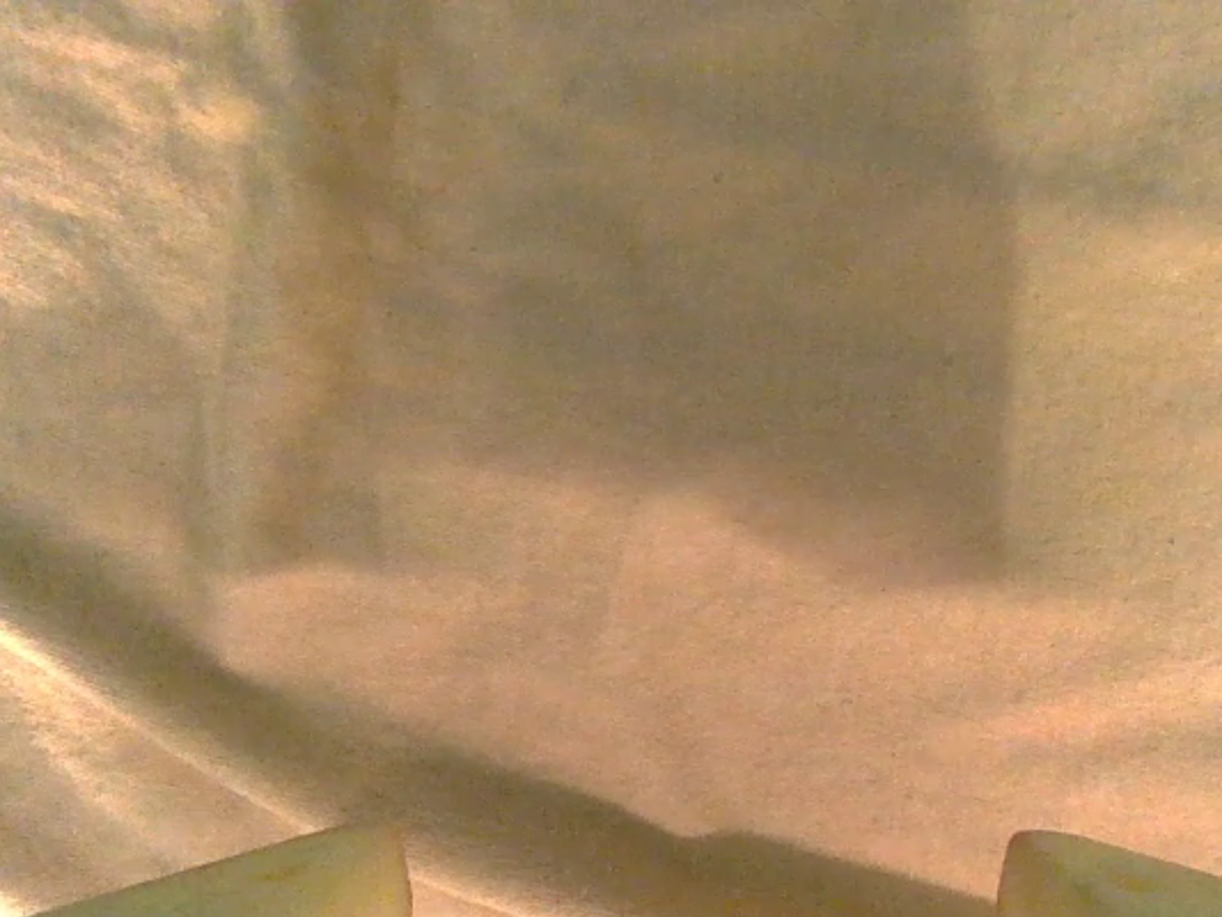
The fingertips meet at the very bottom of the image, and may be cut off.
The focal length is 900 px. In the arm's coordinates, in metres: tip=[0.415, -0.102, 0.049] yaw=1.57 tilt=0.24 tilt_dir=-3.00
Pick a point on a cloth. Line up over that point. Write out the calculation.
Cloth: at (721, 464)
Spot straight below the gripper: (709, 737)
Gap right in the picture ~ 0.001 m
Gap up in the picture ~ 0.038 m
Picture right, in the arm's axes = (cos(yaw), sin(yaw)) = (cos(1.57), sin(1.57)) = (0.001, 1.000)
Picture up, in the arm's axes = (-sin(yaw), cos(yaw)) = (-1.000, 0.001)
Move = gap right * picture right + gap up * picture up = 0.001 * (0.001, 1.000) + 0.038 * (-1.000, 0.001) = (-0.038, 0.001) m
Goal = tip + move = (0.415, -0.102) + (-0.038, 0.001) = (0.377, -0.101) m
Distance to move = sqrt((-0.038)**2 + 0.001**2) = 0.038 m
Lined up before moving (within 0.02 m)? 0.038 >= 0.02, so no
